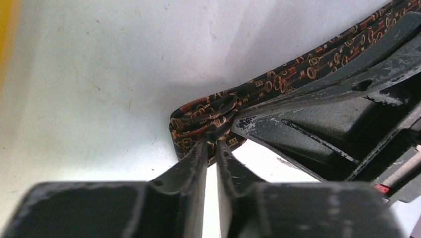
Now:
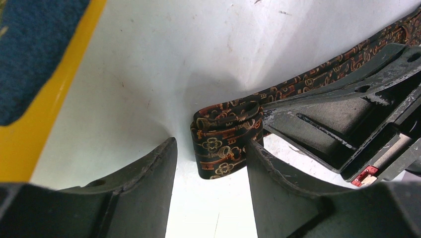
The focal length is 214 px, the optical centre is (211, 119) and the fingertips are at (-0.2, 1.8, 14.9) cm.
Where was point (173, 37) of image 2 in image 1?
[145, 32]
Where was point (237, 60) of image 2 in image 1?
[223, 47]
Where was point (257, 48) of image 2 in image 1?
[247, 31]
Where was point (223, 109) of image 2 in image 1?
[208, 103]
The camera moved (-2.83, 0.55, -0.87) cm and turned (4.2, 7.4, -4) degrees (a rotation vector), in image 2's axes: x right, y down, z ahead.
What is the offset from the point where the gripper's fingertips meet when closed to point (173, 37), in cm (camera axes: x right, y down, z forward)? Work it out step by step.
Same point in image 1: (145, 32)
Lens distortion: small
Without the rotation = (145, 32) rotated by (-4.2, -7.4, 4) degrees = (122, 41)
Disparity in x = 122 − 173 = -51 px
Pixels from centre = 122 − 211 = -89 px
Depth = (focal length × move right − pixels from centre × move ahead) / disparity = (214 × (-2.83) − (-89) × (-0.87)) / (-51) = (-605.62 − 77.43) / (-51) = -683.05 / (-51) = 13.4 cm
Right of the camera = (x − centre x) × depth / focal length = (173 − 211) × 13.4 / 214 = -2.4 cm
Down from the camera = (y − centre y) × depth / focal length = (37 − 119) × 13.4 / 214 = -5.1 cm
Offset = (right, down, depth) − fingertips = (-2.4, -5.1, 13.4) − (-0.2, 1.8, 14.9) = (-2.2, -6.9, -1.5) cm
Is that point where the fingertips would close? no
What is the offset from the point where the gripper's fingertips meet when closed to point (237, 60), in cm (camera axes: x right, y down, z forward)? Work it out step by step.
Same point in image 1: (223, 47)
Lens distortion: small
Without the rotation = (223, 47) rotated by (-4.2, -7.4, 4) degrees = (200, 64)
Disparity in x = 200 − 237 = -37 px
Pixels from centre = 200 − 211 = -11 px
Depth = (focal length × move right − pixels from centre × move ahead) / disparity = (214 × (-2.83) − (-11) × (-0.87)) / (-37) = (-605.62 − 9.57) / (-37) = -615.19 / (-37) = 16.6 cm
Right of the camera = (x − centre x) × depth / focal length = (237 − 211) × 16.6 / 214 = 2.0 cm
Down from the camera = (y − centre y) × depth / focal length = (60 − 119) × 16.6 / 214 = -4.6 cm
Offset = (right, down, depth) − fingertips = (2.0, -4.6, 16.6) − (-0.2, 1.8, 14.9) = (2.2, -6.4, 1.7) cm
Is that point where the fingertips would close? no
